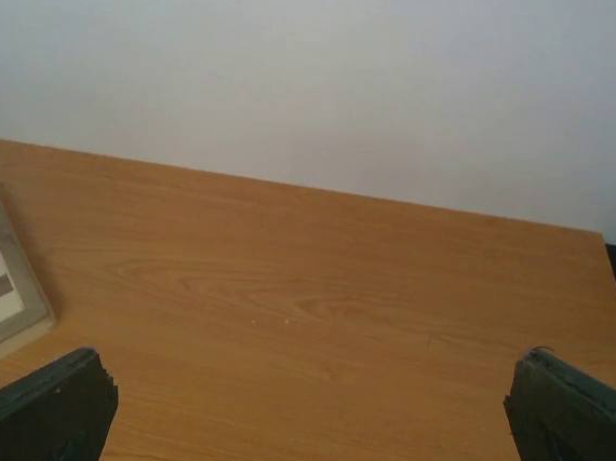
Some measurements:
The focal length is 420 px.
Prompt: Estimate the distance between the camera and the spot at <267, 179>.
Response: about 620 millimetres

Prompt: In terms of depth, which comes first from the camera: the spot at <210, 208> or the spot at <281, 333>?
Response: the spot at <281, 333>

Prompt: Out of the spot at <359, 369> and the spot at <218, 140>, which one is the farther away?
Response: the spot at <218, 140>

